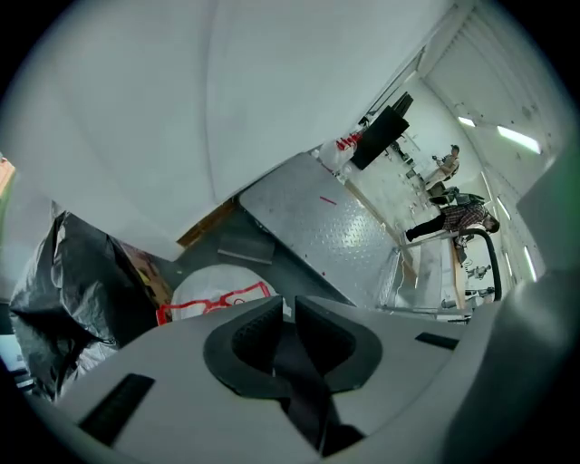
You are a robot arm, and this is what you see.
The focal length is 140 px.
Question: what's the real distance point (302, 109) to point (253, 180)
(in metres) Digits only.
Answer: 0.430

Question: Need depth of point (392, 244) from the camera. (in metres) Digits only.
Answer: 0.923

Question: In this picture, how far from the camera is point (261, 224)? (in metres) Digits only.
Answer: 0.633

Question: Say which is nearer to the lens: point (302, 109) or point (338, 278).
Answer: point (302, 109)

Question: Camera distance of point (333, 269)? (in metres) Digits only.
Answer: 0.674

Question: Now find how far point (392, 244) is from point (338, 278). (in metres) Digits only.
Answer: 0.633

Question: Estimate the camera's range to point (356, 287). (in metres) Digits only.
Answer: 0.686

